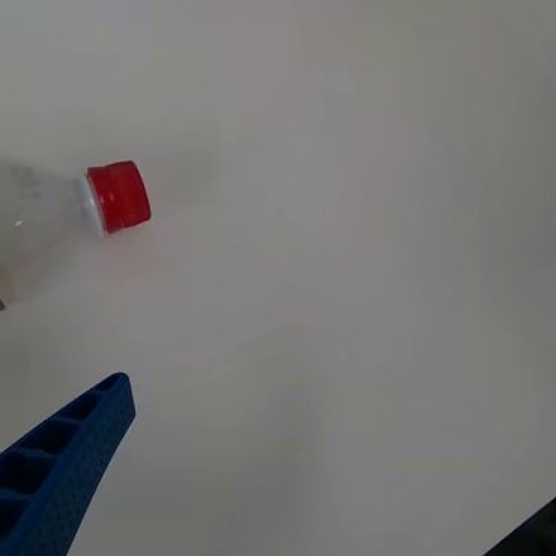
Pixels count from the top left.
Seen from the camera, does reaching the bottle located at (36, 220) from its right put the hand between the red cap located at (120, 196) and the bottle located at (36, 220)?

yes

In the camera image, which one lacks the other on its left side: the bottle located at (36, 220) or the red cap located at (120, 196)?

the bottle

